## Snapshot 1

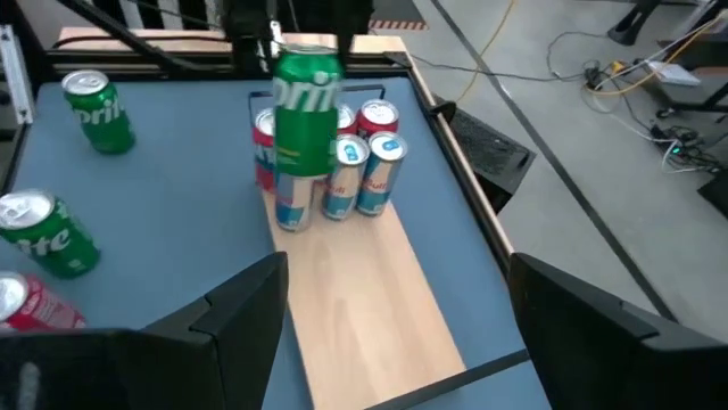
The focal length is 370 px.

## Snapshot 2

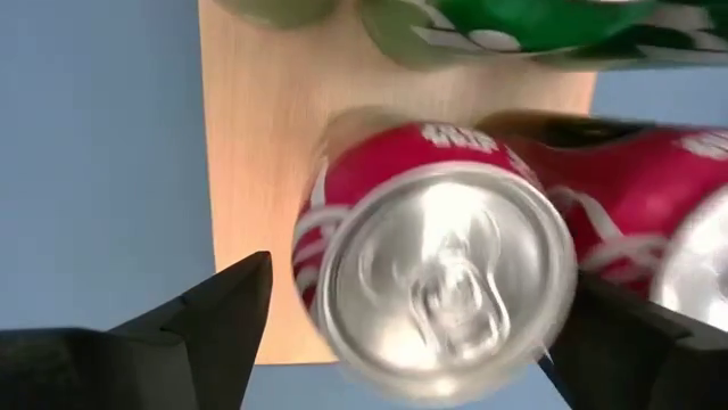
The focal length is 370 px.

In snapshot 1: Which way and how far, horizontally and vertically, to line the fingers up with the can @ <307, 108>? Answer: Left 6.9cm, then up 2.0cm
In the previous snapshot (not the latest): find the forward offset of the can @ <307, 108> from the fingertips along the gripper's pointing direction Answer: About 26.2cm
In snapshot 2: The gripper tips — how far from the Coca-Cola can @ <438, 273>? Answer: About 3.6cm
